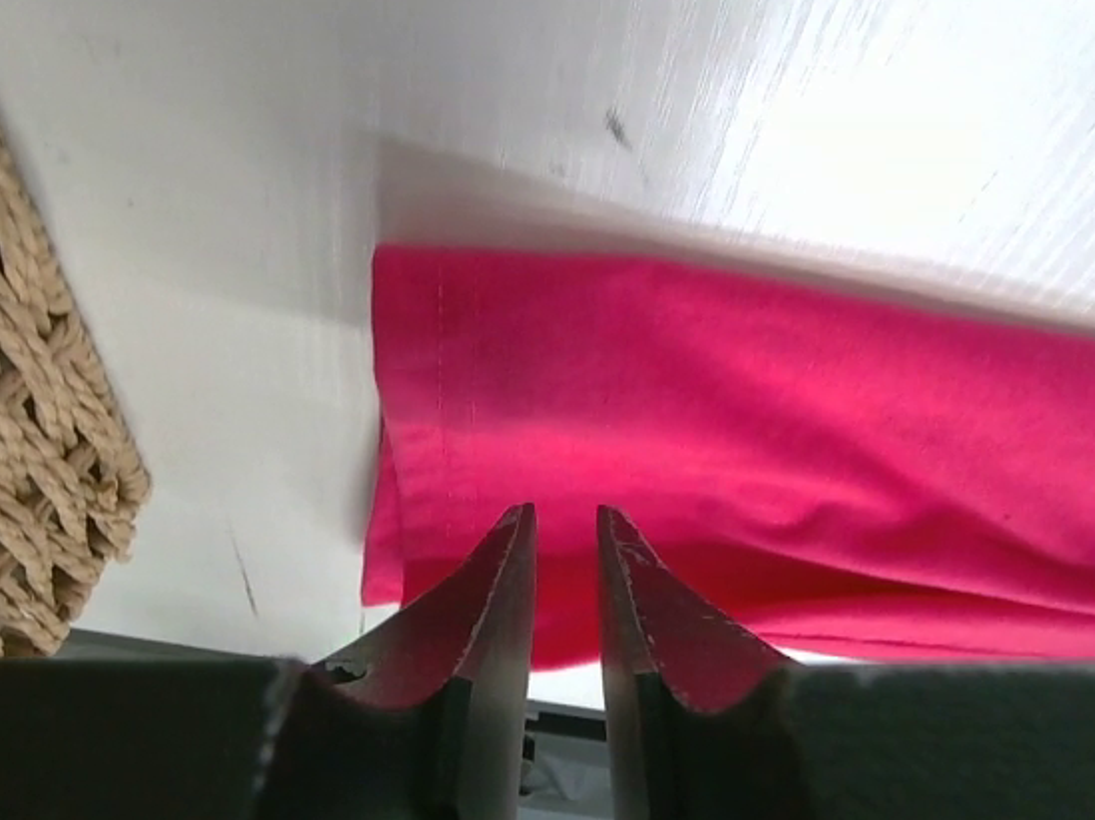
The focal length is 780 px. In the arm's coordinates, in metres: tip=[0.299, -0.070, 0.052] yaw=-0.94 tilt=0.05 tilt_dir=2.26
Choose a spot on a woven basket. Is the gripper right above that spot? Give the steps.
Woven basket: pixel (36, 475)
Where the gripper would land: (569, 420)
Error right in the picture ≈ -0.116 m
Error up in the picture ≈ -0.011 m
Picture right, in the arm's axes = (cos(yaw), sin(yaw)) = (cos(-0.94), sin(-0.94)) = (0.590, -0.808)
Picture up, in the arm's axes = (-sin(yaw), cos(yaw)) = (0.808, 0.590)
Move = error right × picture right + error up × picture up = -0.116 × (0.590, -0.808) + (-0.011) × (0.808, 0.590) = (-0.077, 0.087) m
New position = tip + move = (0.299, -0.070) + (-0.077, 0.087) = (0.222, 0.017) m
Distance to move = √((-0.077)² + 0.087²) = 0.116 m
Lined up (within 0.02 m)? 0.116 ≥ 0.02, so no
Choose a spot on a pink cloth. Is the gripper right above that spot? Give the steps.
Pink cloth: pixel (882, 481)
Where the gripper would land: (569, 420)
Error right in the picture ≈ 0.071 m
Error up in the picture ≈ -0.017 m
Picture right, in the arm's axes = (cos(yaw), sin(yaw)) = (cos(-0.94), sin(-0.94)) = (0.590, -0.808)
Picture up, in the arm's axes = (-sin(yaw), cos(yaw)) = (0.808, 0.590)
Move = error right × picture right + error up × picture up = 0.071 × (0.590, -0.808) + (-0.017) × (0.808, 0.590) = (0.028, -0.067) m
New position = tip + move = (0.299, -0.070) + (0.028, -0.067) = (0.327, -0.137) m
Distance to move = √(0.028² + (-0.067)²) = 0.073 m
Lined up (within 0.02 m)? 0.073 ≥ 0.02, so no
